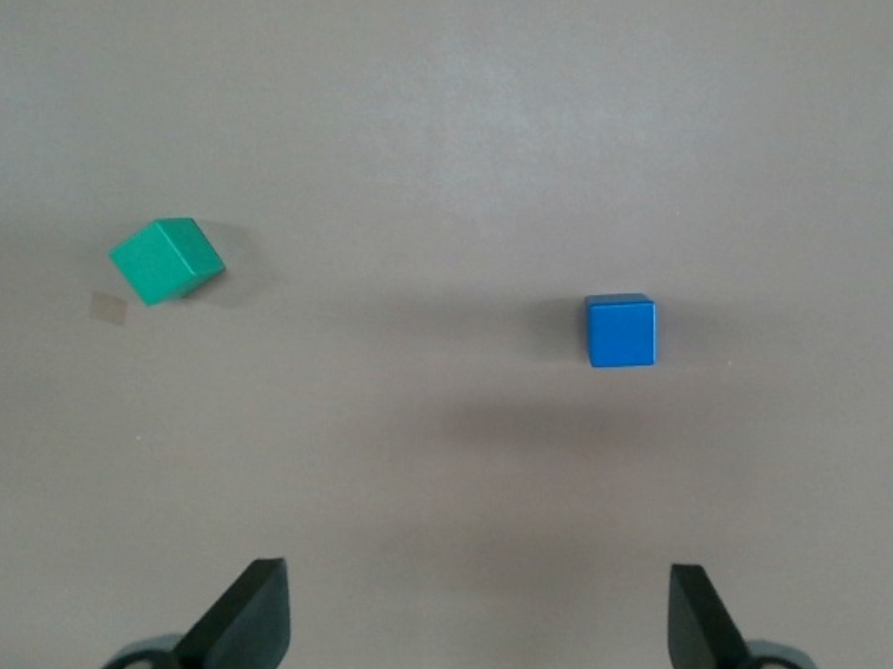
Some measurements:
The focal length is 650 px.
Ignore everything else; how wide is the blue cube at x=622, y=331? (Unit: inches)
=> 2.1 in.
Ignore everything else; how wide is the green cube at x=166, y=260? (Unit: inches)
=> 2.6 in.
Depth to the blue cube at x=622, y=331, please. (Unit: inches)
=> 19.4 in.
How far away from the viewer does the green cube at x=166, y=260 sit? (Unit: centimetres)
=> 48.6 cm.
